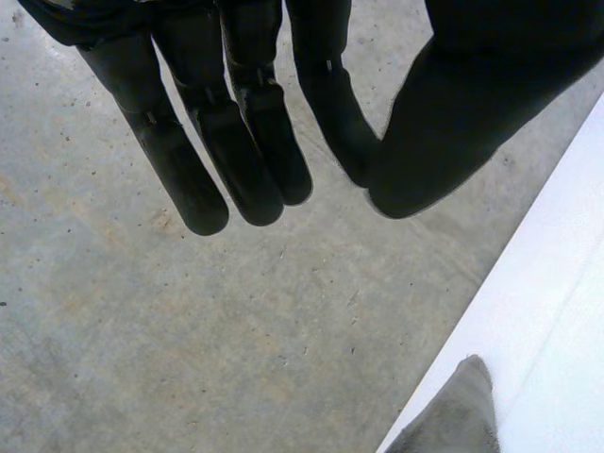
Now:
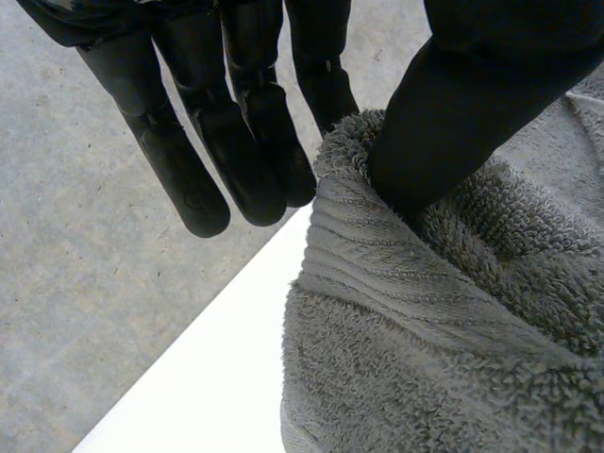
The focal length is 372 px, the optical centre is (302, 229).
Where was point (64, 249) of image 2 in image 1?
[250, 326]
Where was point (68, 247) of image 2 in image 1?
[254, 323]
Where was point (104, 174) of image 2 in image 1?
[284, 236]
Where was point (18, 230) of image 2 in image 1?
[204, 307]
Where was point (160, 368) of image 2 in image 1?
out of view
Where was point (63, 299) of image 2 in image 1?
[252, 388]
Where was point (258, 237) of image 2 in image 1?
[458, 296]
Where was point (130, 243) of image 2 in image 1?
[318, 314]
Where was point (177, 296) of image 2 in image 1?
[377, 379]
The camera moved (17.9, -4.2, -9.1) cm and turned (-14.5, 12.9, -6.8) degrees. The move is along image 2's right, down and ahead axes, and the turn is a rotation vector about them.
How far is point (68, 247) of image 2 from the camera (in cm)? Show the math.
Match in image 1: (254, 323)
Lens distortion: small
With the camera's turn undone = (254, 323) rotated by (14.5, -12.9, 6.8) degrees = (162, 218)
Parallax in x = 162 - 68 = 94 px
Pixels from centre = 162 - 302 = -140 px
Depth = (focal length · move right - pixels from centre · move ahead) / parallax = (372 · 17.9 - (-140) · (-9.1)) / 94 = (6658.8 - 1274) / 94 = 5384.8 / 94 = 57.3 cm
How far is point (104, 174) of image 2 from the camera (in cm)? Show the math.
Match in image 1: (284, 236)
Lens distortion: small
With the camera's turn undone = (284, 236) rotated by (14.5, -12.9, 6.8) degrees = (201, 131)
Parallax in x = 201 - 104 = 97 px
Pixels from centre = 201 - 302 = -101 px
Depth = (focal length · move right - pixels from centre · move ahead) / parallax = (372 · 17.9 - (-101) · (-9.1)) / 97 = (6658.8 - 919.1) / 97 = 5739.7 / 97 = 59.2 cm
